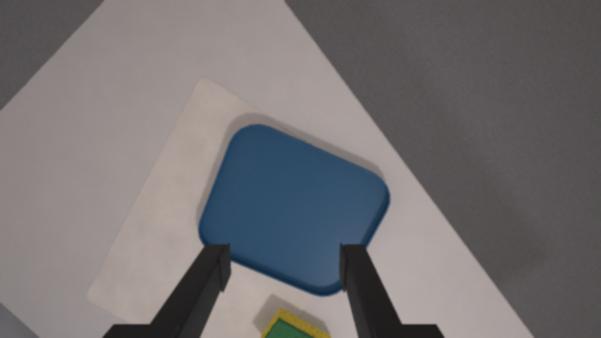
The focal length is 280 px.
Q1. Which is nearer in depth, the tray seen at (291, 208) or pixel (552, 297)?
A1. the tray seen at (291, 208)

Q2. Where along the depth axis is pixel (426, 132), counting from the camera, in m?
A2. 1.196 meters

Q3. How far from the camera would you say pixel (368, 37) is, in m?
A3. 1.123 meters

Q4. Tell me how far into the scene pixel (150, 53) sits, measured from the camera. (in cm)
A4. 35.1 centimeters

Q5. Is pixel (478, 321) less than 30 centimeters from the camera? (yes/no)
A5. no

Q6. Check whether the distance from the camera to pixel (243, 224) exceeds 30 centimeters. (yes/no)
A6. yes

